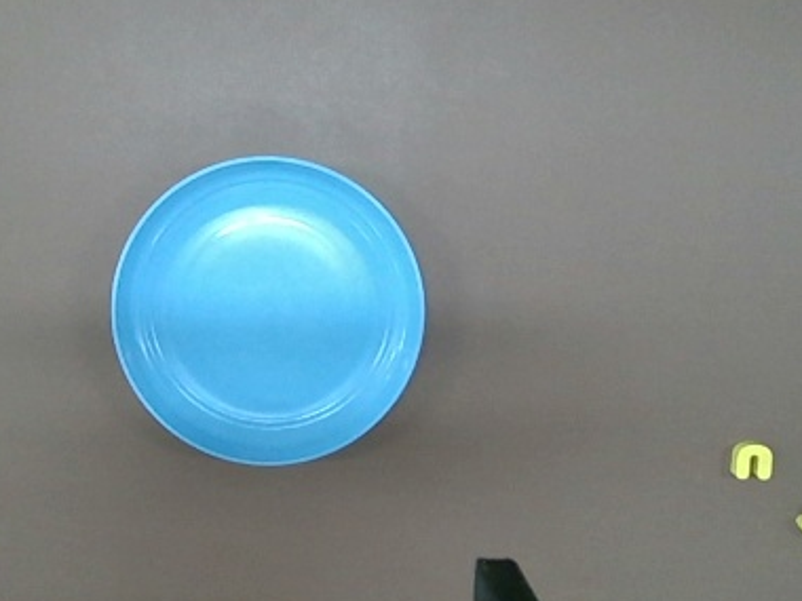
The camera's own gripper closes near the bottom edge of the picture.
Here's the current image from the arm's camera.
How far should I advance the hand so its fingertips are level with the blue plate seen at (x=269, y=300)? 14.6 inches.
